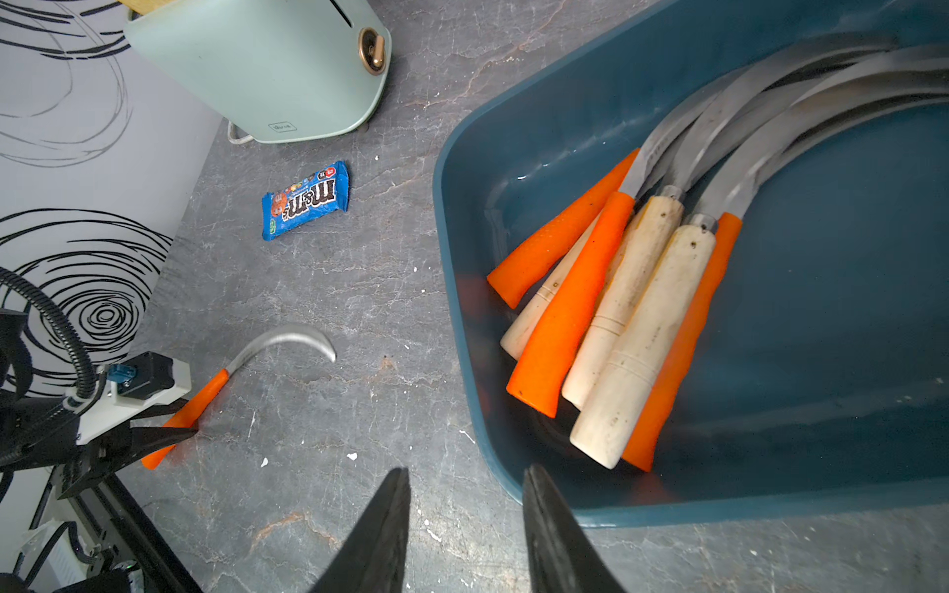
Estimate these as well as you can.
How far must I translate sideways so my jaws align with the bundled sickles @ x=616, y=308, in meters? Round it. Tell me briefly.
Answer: 0.09 meters right or so.
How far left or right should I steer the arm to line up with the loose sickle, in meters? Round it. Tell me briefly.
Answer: Roughly 0.31 meters left.
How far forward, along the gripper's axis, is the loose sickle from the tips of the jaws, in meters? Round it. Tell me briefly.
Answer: The loose sickle: 0.24 meters.
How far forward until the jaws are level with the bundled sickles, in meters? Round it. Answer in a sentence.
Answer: It's 0.11 meters.
